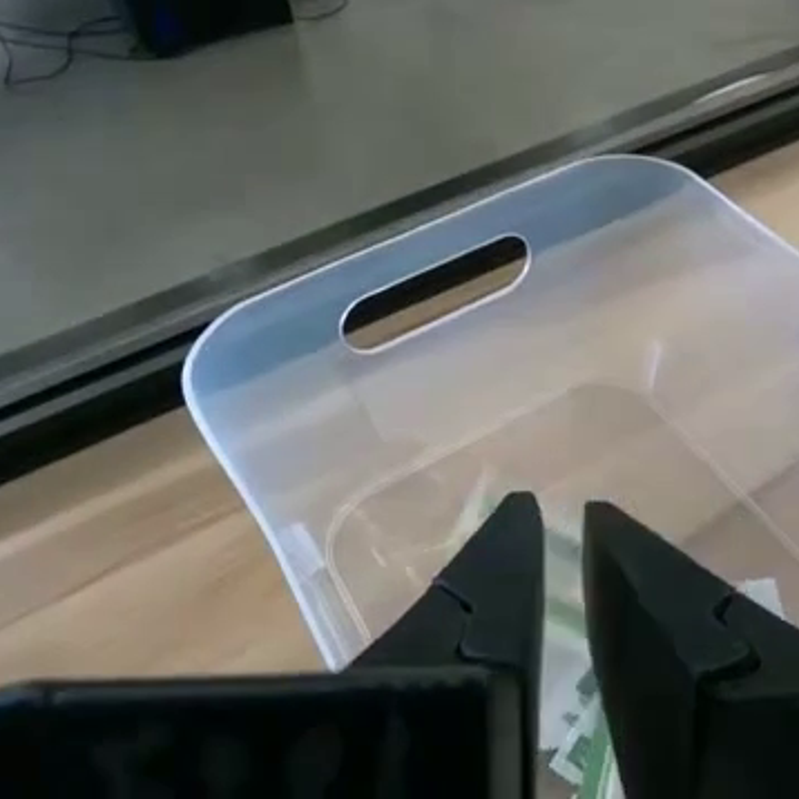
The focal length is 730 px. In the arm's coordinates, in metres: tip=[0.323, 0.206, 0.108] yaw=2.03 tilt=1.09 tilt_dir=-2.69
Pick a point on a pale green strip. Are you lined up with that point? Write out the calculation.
Pale green strip: pixel (561, 710)
Spot straight below the gripper: (539, 742)
Error right in the picture ≈ 0.005 m
Error up in the picture ≈ 0.003 m
Picture right, in the arm's axes = (cos(yaw), sin(yaw)) = (cos(2.03), sin(2.03)) = (-0.443, 0.896)
Picture up, in the arm's axes = (-sin(yaw), cos(yaw)) = (-0.896, -0.443)
Move = error right * picture right + error up * picture up = 0.005 * (-0.443, 0.896) + 0.003 * (-0.896, -0.443) = (-0.005, 0.003) m
Goal = tip + move = (0.323, 0.206) + (-0.005, 0.003) = (0.318, 0.209) m
Distance to move = sqrt((-0.005)^2 + 0.003^2) = 0.006 m
Lined up (within 0.02 m)? 0.006 < 0.02, so yes
